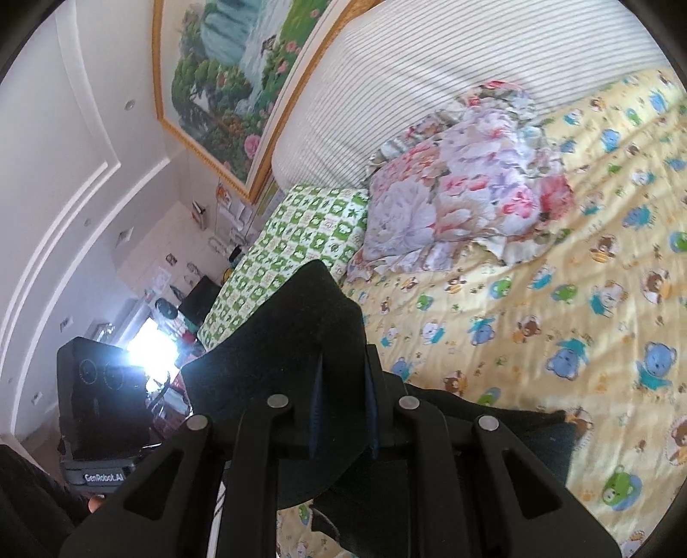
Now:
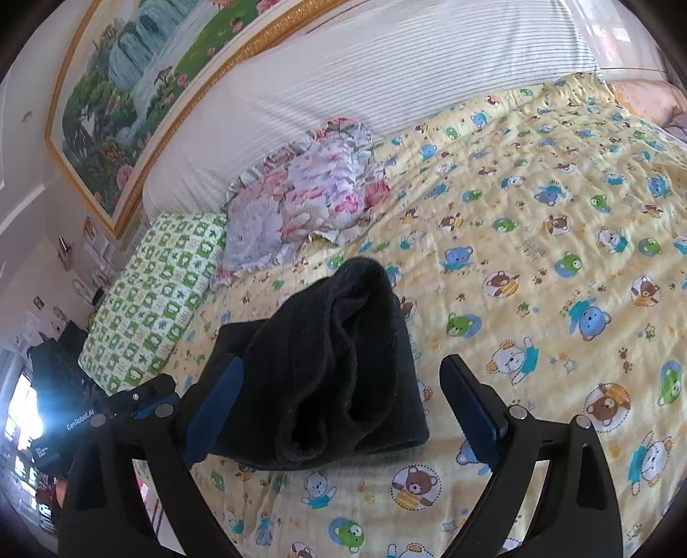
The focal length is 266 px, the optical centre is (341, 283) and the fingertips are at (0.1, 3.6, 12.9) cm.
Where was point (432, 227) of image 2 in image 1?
[634, 285]
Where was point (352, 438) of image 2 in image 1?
out of view
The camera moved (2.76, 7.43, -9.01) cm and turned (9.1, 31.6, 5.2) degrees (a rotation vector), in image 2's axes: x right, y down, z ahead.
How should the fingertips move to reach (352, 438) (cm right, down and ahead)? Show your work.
In image 1: out of view, so can't triangulate
Estimated depth ≈ 12.0 cm
Right of the camera ≈ 0.6 cm
Down from the camera ≈ 8.0 cm
From the fingertips = (right, down, depth) − fingertips = (0.6, 8.0, 12.0) − (0.1, 3.6, 12.9) = (0.5, 4.4, -0.9) cm
Between the fingers? no
